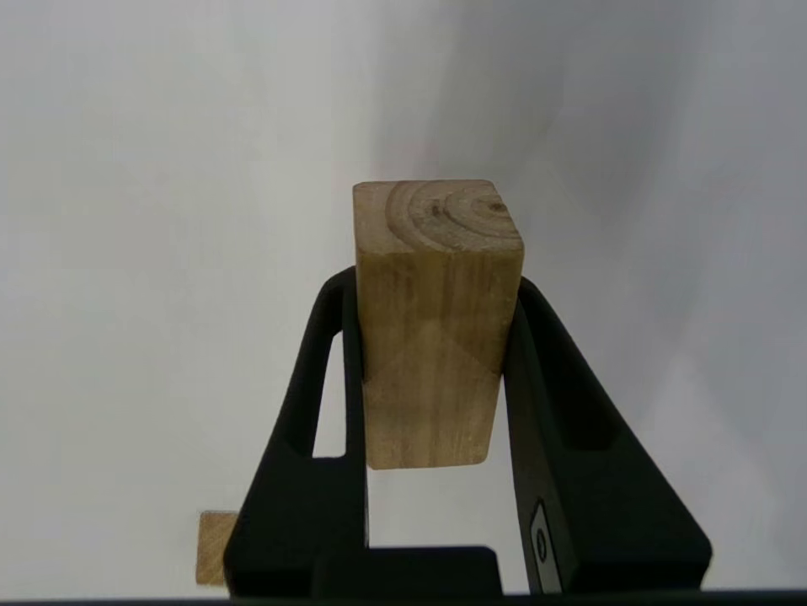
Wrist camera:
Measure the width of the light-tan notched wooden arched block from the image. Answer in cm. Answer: around 3 cm
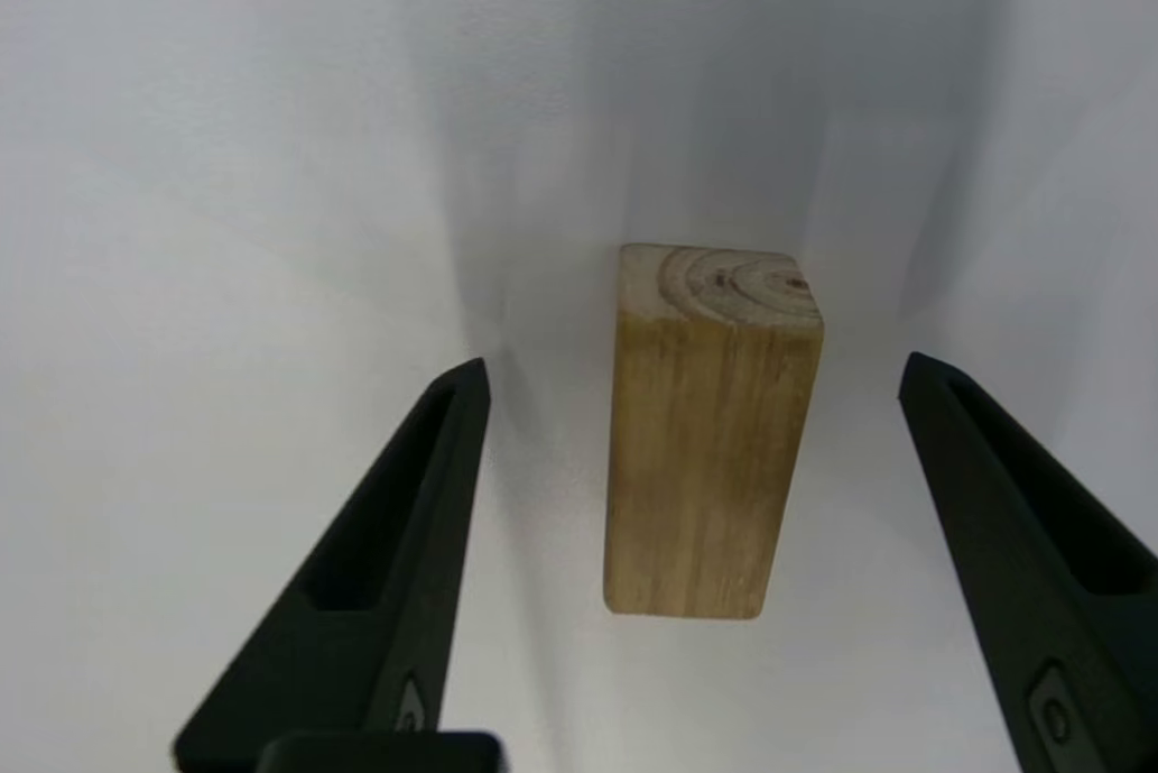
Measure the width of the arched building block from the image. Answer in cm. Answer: around 3 cm
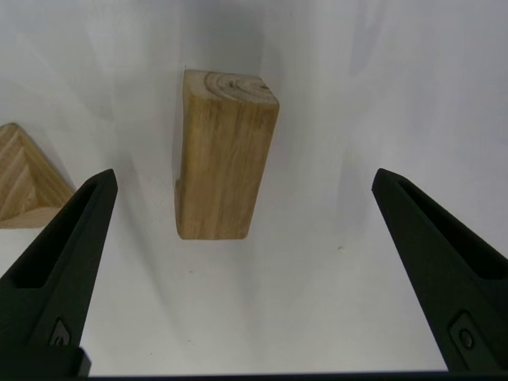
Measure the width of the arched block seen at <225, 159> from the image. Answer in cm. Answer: around 3 cm
